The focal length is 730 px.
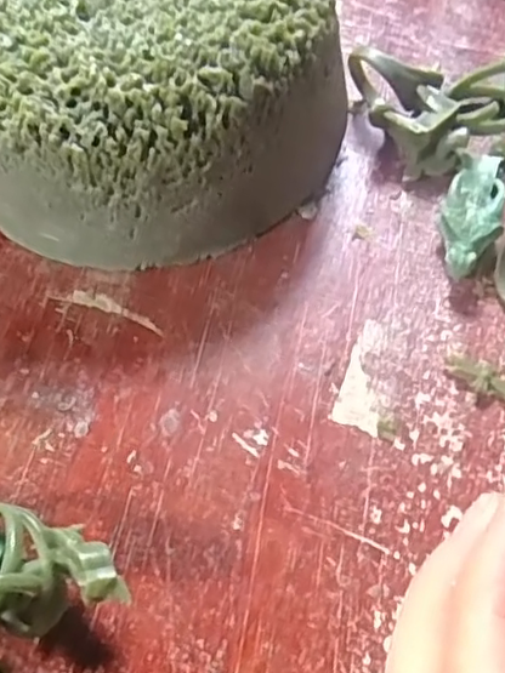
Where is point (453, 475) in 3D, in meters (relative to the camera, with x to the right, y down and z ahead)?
(0.046, 0.032, 0.166)

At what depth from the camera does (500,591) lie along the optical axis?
0.352ft

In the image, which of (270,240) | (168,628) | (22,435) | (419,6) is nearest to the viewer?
(168,628)

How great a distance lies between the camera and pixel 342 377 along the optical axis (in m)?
0.18

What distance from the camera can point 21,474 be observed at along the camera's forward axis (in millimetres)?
171

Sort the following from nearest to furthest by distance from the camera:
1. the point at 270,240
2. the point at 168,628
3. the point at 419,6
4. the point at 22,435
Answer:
the point at 168,628
the point at 22,435
the point at 270,240
the point at 419,6

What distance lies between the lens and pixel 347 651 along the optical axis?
149 mm

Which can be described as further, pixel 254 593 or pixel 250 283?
pixel 250 283

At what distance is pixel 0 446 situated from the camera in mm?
175

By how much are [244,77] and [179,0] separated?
1.11 inches

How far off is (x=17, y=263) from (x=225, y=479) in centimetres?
8.4

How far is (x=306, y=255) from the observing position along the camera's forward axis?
0.645ft

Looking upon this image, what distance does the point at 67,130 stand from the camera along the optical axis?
167mm

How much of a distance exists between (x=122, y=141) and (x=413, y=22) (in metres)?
0.12

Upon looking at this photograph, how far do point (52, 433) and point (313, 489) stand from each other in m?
0.06

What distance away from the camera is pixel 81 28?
0.18 m

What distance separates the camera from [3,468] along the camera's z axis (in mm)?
172

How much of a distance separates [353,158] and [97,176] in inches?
3.05

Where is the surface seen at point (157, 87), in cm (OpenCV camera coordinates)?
(-2.1, -5.5, 16.6)

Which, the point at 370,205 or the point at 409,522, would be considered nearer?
the point at 409,522

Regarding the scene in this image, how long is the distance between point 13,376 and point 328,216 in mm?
93

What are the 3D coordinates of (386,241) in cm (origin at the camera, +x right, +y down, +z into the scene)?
(3.6, -2.5, 19.6)
